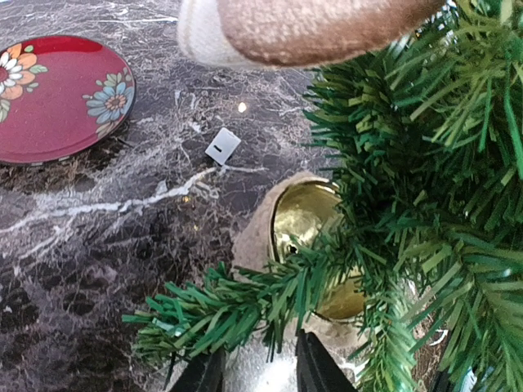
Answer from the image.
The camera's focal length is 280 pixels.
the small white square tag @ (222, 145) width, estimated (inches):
0.8
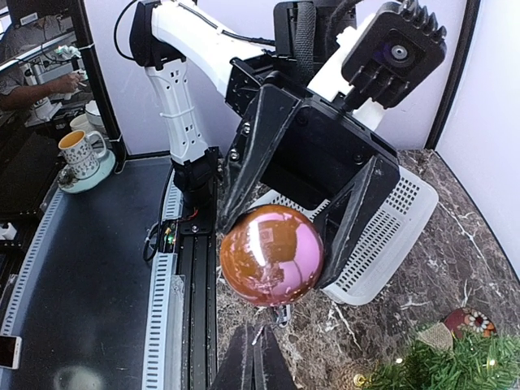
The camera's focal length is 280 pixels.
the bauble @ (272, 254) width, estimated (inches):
1.8
